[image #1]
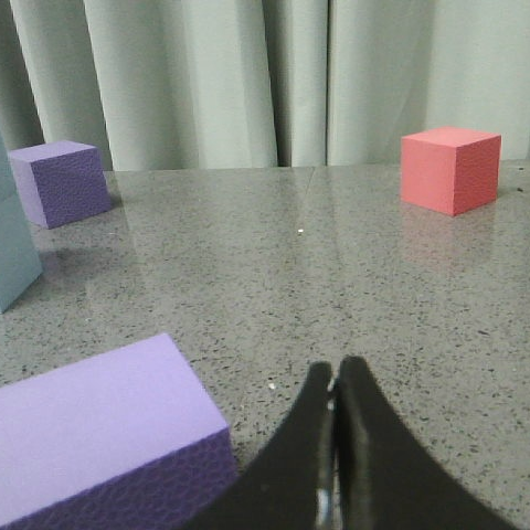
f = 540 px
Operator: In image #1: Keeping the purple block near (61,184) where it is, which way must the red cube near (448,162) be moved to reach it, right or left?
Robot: left
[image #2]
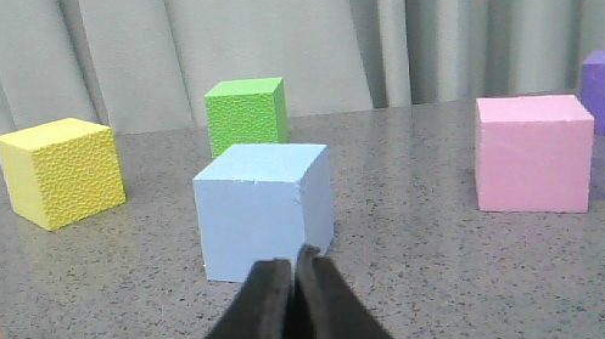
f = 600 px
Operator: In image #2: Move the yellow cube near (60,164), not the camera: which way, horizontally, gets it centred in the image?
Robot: right
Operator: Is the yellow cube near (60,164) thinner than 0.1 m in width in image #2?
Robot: yes
